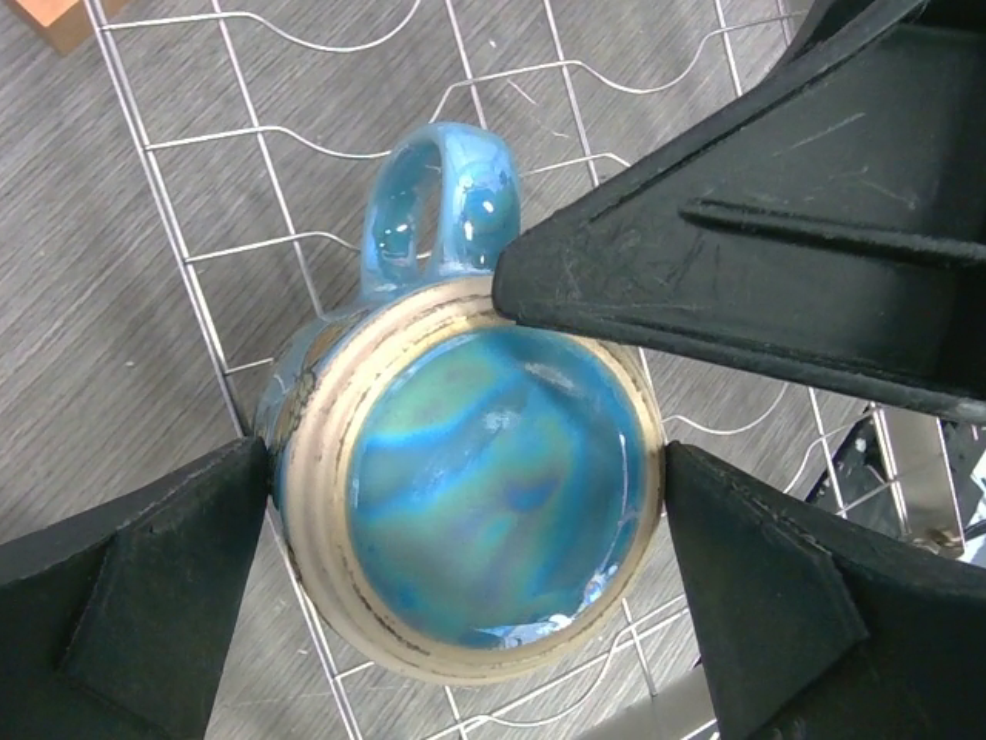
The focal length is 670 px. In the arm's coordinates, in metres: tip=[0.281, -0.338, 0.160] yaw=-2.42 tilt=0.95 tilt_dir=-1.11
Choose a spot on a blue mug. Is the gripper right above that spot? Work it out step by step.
Blue mug: pixel (458, 427)
Where the gripper would land: (463, 453)
Error right in the picture ~ -0.008 m
Error up in the picture ~ 0.007 m
Picture right, in the arm's axes = (cos(yaw), sin(yaw)) = (cos(-2.42), sin(-2.42)) = (-0.751, -0.661)
Picture up, in the arm's axes = (-sin(yaw), cos(yaw)) = (0.661, -0.751)
Move = error right * picture right + error up * picture up = -0.008 * (-0.751, -0.661) + 0.007 * (0.661, -0.751) = (0.011, 0.000) m
Target = tip + move = (0.281, -0.338) + (0.011, 0.000) = (0.292, -0.338) m
Length of the move = sqrt(0.011**2 + 0.000**2) = 0.011 m
Lined up (within 0.02 m)? 0.011 < 0.02, so yes
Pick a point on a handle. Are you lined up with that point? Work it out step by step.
Handle: pixel (453, 154)
Where the gripper would land: (463, 453)
Error right in the picture ~ -0.003 m
Error up in the picture ~ 0.066 m
Picture right, in the arm's axes = (cos(yaw), sin(yaw)) = (cos(-2.42), sin(-2.42)) = (-0.751, -0.661)
Picture up, in the arm's axes = (-sin(yaw), cos(yaw)) = (0.661, -0.751)
Move = error right * picture right + error up * picture up = -0.003 * (-0.751, -0.661) + 0.066 * (0.661, -0.751) = (0.046, -0.048) m
Target = tip + move = (0.281, -0.338) + (0.046, -0.048) = (0.327, -0.386) m
Length of the move = sqrt(0.046**2 + (-0.048)**2) = 0.066 m
Lined up (within 0.02 m)? 0.066 >= 0.02, so no
